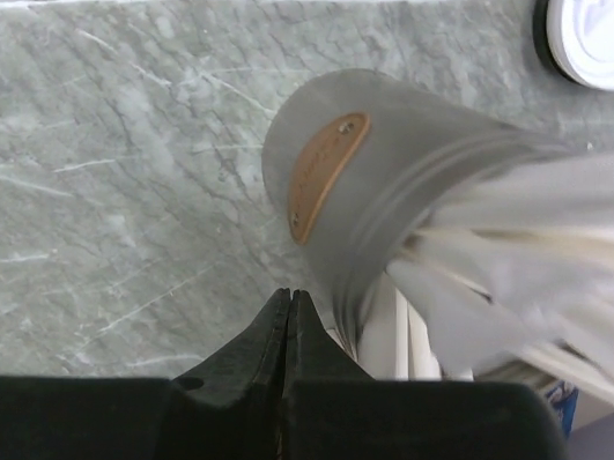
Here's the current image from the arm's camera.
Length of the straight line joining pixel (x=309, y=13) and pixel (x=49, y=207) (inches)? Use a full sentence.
Measured in 3D, the distance from pixel (x=309, y=13) to pixel (x=49, y=207) is 6.8 inches.

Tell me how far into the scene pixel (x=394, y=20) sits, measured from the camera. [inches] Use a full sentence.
The camera sees pixel (x=394, y=20) at a depth of 9.8 inches.

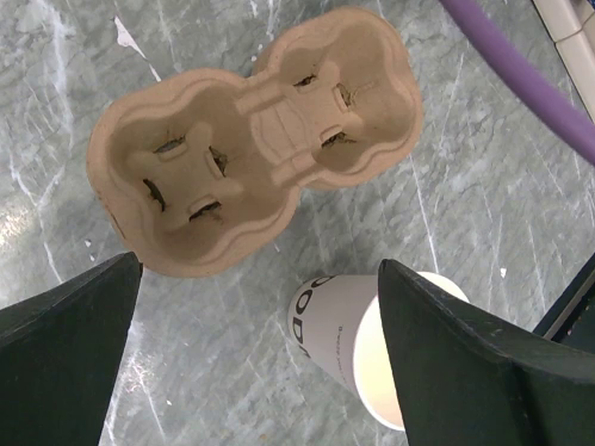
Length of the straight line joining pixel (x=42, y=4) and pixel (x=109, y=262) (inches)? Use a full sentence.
Measured in 3D, the distance from pixel (x=42, y=4) to pixel (x=109, y=262) is 9.0 inches.

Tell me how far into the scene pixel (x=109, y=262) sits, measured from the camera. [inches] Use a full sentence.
The camera sees pixel (x=109, y=262) at a depth of 5.2 inches.

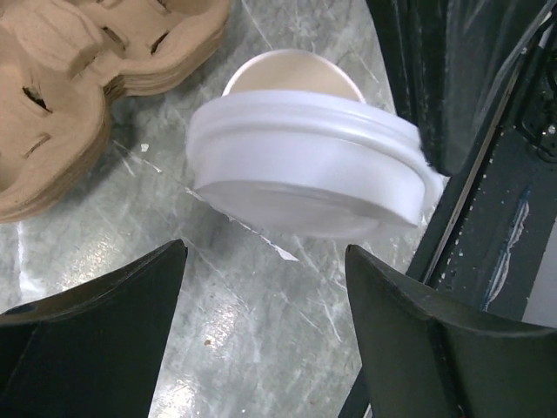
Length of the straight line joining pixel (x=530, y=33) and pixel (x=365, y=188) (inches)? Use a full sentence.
Measured in 3D, the distance from pixel (x=530, y=33) to pixel (x=365, y=188) is 2.4 inches.

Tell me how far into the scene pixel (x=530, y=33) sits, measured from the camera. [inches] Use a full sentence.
The camera sees pixel (x=530, y=33) at a depth of 3.6 inches.

